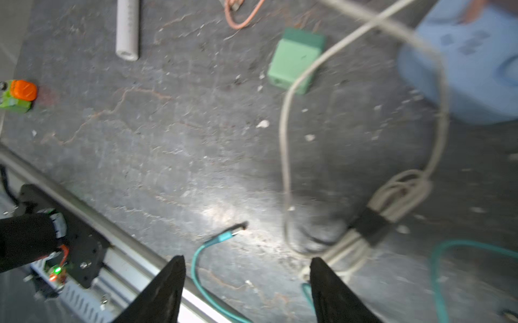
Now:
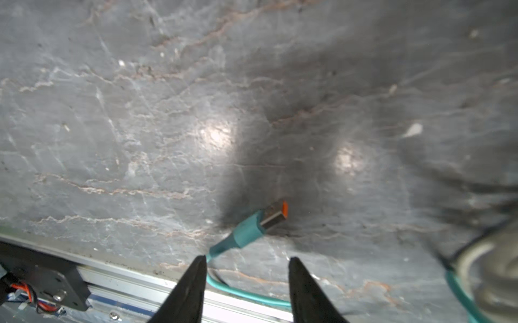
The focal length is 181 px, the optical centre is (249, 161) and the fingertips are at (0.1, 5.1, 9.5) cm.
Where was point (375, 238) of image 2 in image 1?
[280, 260]
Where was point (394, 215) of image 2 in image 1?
[287, 247]
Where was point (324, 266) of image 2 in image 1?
[256, 276]
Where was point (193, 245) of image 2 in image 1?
[193, 245]
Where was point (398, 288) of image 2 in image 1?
[291, 302]
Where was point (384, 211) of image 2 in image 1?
[284, 244]
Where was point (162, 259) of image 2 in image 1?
[169, 252]
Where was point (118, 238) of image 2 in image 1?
[152, 230]
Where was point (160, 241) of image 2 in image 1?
[176, 238]
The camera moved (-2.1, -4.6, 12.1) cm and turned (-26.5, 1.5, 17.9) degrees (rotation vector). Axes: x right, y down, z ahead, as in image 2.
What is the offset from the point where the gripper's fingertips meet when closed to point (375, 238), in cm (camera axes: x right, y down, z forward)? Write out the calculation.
Same point in image 1: (280, 260)
Lens distortion: small
Without the rotation = (280, 260) rotated by (26.5, -1.5, -17.9) degrees = (285, 157)
Shift in x = 285 - 375 = -90 px
Pixels from centre = 285 - 249 = 36 px
Depth = (focal length * move right - pixels from centre * move ahead) / shift = (181 * (-2.1) - 36 * 12.1) / (-90) = (-380.1 - 435.6) / (-90) = -815.7 / (-90) = 9.1 cm
Right of the camera ≈ 6.3 cm
Down from the camera ≈ 3.6 cm
Offset = (right, down, depth) - fingertips = (6.3, 3.6, 9.1) - (0.1, 5.1, 9.5) = (6.2, -1.5, -0.4) cm
Would the fingertips close on that exact spot? no
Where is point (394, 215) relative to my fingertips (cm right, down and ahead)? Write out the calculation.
Same point in image 1: (287, 247)
Lens distortion: small
Without the rotation = (287, 247) rotated by (26.5, -1.5, -17.9) degrees = (289, 145)
Shift in x = 289 - 394 = -105 px
Pixels from centre = 289 - 249 = 40 px
Depth = (focal length * move right - pixels from centre * move ahead) / shift = (181 * (-2.1) - 40 * 12.1) / (-105) = (-380.1 - 484) / (-105) = -864.1 / (-105) = 8.2 cm
Right of the camera ≈ 6.6 cm
Down from the camera ≈ 2.3 cm
Offset = (right, down, depth) - fingertips = (6.6, 2.3, 8.2) - (0.1, 5.1, 9.5) = (6.5, -2.8, -1.3) cm
Would the fingertips close on that exact spot? no
